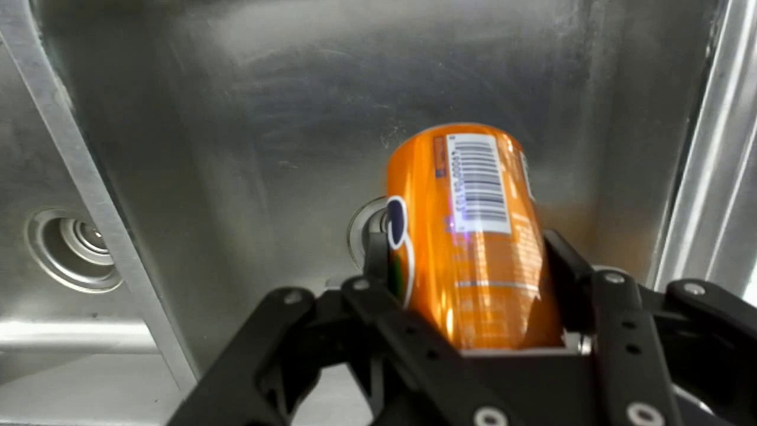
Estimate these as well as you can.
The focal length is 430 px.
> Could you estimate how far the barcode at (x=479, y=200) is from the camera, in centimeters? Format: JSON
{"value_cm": 14.1}
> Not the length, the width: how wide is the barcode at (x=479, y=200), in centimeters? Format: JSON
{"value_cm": 1.8}
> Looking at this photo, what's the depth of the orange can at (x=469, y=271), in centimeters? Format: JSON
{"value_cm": 13.0}
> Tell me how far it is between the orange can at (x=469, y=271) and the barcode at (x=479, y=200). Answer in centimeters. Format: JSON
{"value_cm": 2.5}
